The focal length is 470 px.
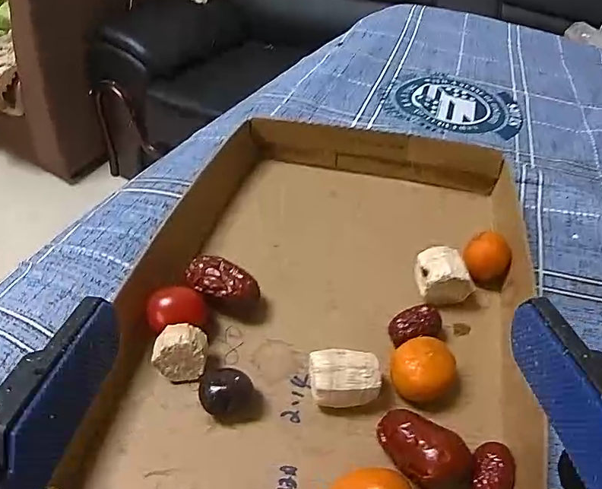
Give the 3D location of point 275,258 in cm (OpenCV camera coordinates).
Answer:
(-1.6, 0.9, 29.6)

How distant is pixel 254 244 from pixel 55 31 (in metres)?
1.316

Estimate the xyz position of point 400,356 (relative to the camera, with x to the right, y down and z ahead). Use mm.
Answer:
(47, 55, 219)

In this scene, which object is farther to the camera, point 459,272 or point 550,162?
point 550,162

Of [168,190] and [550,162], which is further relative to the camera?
[550,162]

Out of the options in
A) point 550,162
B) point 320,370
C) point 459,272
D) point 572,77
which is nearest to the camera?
point 320,370

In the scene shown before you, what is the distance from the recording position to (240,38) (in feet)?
4.932

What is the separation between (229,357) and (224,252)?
0.261 feet

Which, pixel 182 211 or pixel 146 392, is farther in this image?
pixel 182 211

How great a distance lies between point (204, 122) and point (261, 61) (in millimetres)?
340

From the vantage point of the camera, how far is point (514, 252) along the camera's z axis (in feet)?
0.879

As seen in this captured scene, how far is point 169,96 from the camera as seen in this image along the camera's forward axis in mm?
1253

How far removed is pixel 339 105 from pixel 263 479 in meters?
0.353

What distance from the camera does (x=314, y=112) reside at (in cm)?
42.8

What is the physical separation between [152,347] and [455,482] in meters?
0.168

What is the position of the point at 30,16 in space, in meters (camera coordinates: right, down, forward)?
(-0.816, -0.634, 1.095)

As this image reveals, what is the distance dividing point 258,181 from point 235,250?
0.250ft

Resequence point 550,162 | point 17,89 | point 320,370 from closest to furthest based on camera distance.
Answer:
point 320,370 < point 550,162 < point 17,89

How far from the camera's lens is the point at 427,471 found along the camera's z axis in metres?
0.174

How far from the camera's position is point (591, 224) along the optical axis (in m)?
0.317

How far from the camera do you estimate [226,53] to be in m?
1.442

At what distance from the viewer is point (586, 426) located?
74 millimetres

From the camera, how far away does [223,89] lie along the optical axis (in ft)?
4.152
